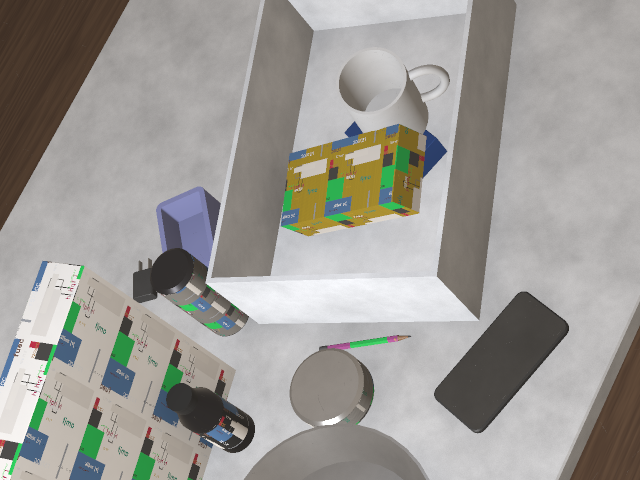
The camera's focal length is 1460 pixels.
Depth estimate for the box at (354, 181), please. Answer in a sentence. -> The camera sees the box at (354, 181) at a depth of 153 cm.
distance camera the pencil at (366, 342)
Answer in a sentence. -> The distance from the camera to the pencil at (366, 342) is 154 cm.
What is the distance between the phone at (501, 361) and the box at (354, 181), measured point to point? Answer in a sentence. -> Taking depth into account, the phone at (501, 361) and the box at (354, 181) are 24 cm apart.
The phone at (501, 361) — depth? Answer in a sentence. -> The phone at (501, 361) sits 146 cm from the camera.
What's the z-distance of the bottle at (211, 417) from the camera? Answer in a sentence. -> By my estimate, the bottle at (211, 417) is 149 cm from the camera.
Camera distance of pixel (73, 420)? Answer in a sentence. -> Relative to the camera, pixel (73, 420) sits at a depth of 137 cm.
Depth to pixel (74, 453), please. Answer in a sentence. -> The photo places pixel (74, 453) at a depth of 138 cm.
